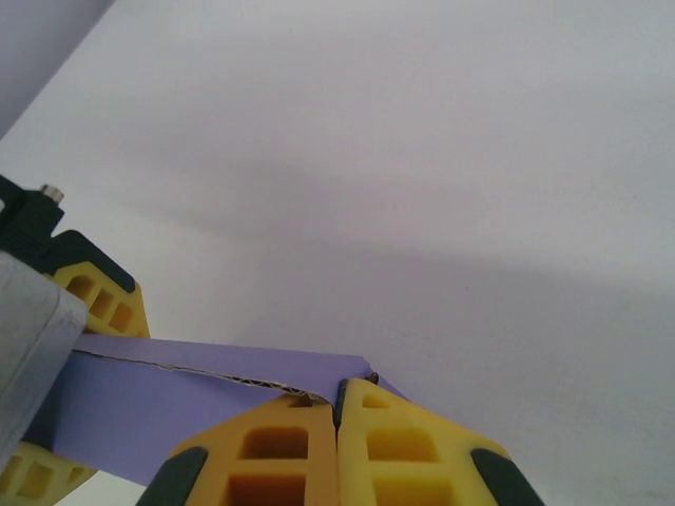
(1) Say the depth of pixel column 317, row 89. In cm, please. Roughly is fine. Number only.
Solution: 35
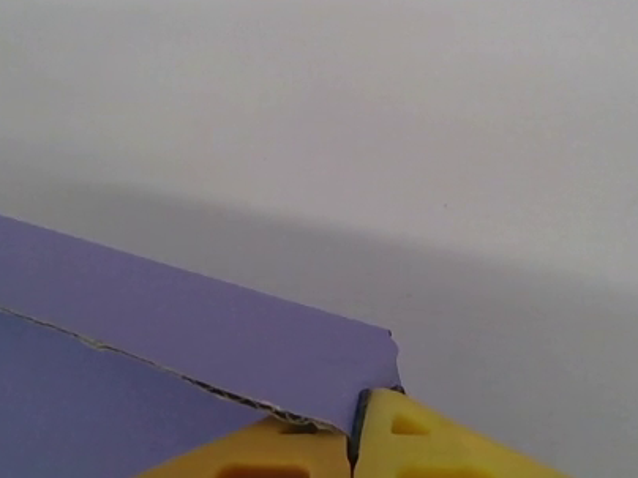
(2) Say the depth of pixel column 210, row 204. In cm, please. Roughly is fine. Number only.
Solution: 27
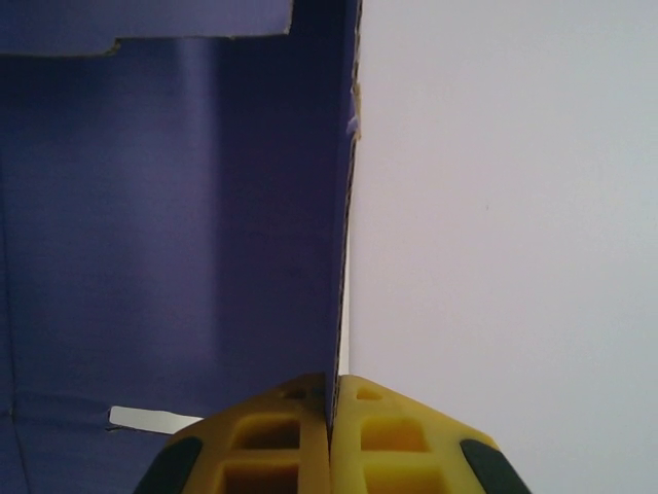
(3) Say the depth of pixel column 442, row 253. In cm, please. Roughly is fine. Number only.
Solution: 53
